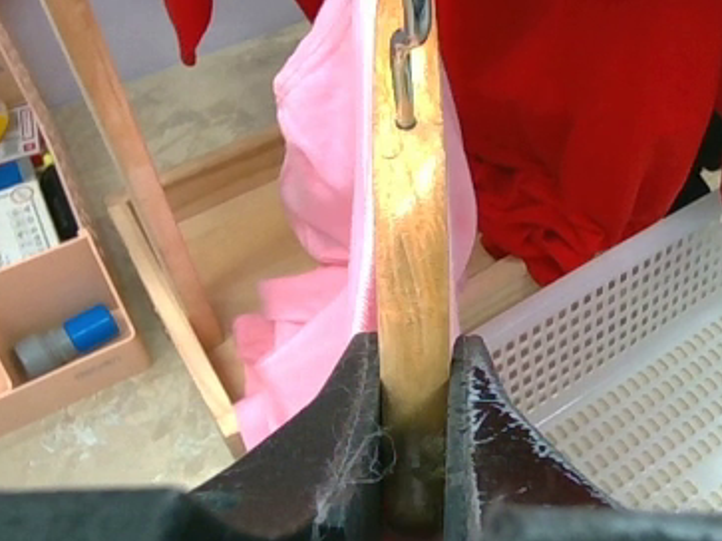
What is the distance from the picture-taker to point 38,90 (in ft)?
2.497

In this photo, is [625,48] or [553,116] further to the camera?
[553,116]

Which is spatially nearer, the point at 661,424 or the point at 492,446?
the point at 492,446

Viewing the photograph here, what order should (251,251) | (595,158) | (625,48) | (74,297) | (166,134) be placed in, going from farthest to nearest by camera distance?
(166,134) > (251,251) > (74,297) > (595,158) > (625,48)

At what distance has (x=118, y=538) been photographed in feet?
0.112

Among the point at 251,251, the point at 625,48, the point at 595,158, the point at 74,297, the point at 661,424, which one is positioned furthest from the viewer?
the point at 251,251

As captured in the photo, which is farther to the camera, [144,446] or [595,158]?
[144,446]

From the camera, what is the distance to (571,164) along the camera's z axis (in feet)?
1.642

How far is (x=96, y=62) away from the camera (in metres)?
0.380

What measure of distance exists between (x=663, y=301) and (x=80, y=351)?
1.385 feet

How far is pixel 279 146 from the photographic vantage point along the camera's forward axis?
669mm

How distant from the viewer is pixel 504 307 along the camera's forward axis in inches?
22.13

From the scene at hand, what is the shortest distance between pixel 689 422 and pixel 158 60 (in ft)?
1.966

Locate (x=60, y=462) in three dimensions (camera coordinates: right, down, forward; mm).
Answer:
(-200, 128, 562)

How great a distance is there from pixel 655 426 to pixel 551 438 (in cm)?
7.4

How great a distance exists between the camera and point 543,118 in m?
0.487

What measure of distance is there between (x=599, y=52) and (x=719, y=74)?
69mm

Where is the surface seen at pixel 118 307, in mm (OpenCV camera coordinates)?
(-180, 26, 616)

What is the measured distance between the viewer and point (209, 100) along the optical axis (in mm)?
769

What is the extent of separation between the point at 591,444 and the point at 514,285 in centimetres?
12.4

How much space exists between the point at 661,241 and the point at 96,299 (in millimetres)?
408

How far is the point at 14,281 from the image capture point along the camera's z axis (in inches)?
21.94

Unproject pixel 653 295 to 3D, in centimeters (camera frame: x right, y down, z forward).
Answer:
(20.8, 1.8, 53.1)
